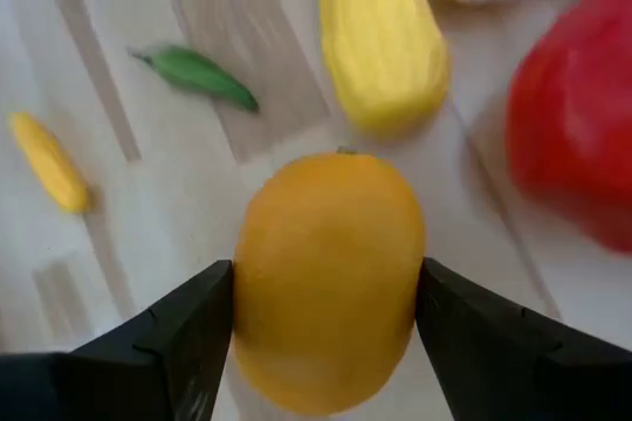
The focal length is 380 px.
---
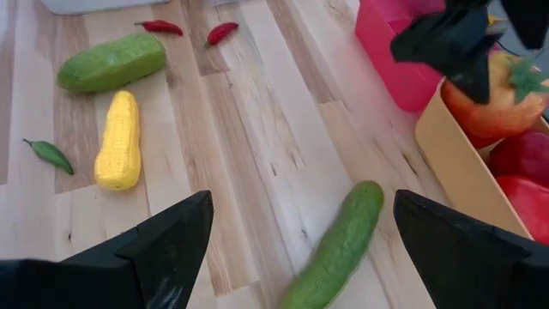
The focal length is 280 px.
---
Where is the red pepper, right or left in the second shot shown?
right
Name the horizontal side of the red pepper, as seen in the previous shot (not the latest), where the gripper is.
left
